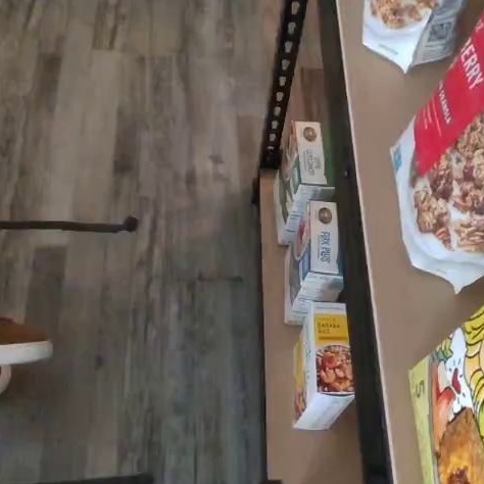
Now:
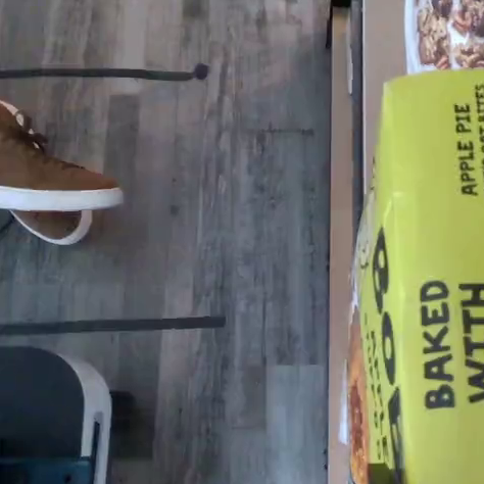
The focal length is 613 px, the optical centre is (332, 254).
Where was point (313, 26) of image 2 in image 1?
[240, 184]
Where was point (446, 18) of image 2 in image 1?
[446, 200]
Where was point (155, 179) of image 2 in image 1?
[80, 330]
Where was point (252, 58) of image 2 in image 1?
[182, 212]
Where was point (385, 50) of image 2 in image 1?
[380, 219]
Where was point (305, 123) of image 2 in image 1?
[234, 271]
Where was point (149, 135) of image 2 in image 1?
[75, 285]
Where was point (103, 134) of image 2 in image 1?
[26, 285]
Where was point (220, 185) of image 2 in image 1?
[149, 334]
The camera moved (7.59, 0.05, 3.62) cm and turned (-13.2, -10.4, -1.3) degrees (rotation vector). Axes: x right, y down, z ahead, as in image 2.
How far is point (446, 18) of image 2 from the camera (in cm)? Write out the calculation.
In image 1: (446, 200)
Lens distortion: small
Without the rotation = (446, 200) rotated by (13.2, 10.4, 1.3) degrees = (579, 49)
Parallax in x = 579 − 446 = 133 px
Pixels from centre = 579 − 332 = 247 px
Depth = (focal length × move right − pixels from centre × move ahead) / parallax = (613 × 7.59 − 247 × 3.62) / 133 = (4652.67 − 894.14) / 133 = 3758.53 / 133 = 28.3 cm
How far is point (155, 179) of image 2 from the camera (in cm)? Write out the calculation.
In image 1: (80, 330)
Lens distortion: small
Without the rotation = (80, 330) rotated by (13.2, 10.4, 1.3) degrees = (203, 183)
Parallax in x = 203 − 155 = 48 px
Pixels from centre = 203 − 332 = -129 px
Depth = (focal length × move right − pixels from centre × move ahead) / parallax = (613 × 7.59 − (-129) × 3.62) / 48 = (4652.67 − (-466.98)) / 48 = 5119.65 / 48 = 106.7 cm
